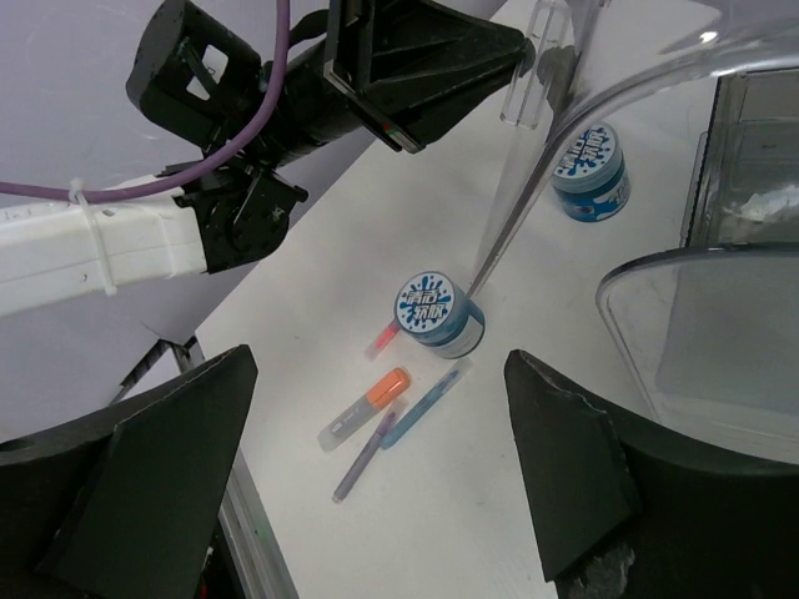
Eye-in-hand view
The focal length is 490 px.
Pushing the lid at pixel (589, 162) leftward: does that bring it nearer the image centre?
yes
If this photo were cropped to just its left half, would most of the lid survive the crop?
no
